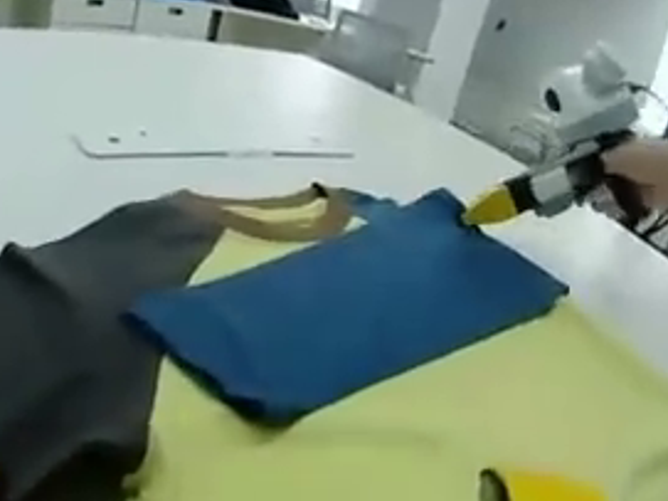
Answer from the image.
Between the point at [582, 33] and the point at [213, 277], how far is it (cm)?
Somewhere around 502.1 cm.

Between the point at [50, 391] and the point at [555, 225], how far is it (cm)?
Somewhere around 57.0 cm.

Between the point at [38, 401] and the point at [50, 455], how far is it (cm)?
Somewhere around 3.0 cm.

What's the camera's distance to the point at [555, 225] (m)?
About 0.589 m from the camera.

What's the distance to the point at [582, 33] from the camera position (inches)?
Its depth is about 163.9 in.

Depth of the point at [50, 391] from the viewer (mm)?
It's roughly 168 mm from the lens.

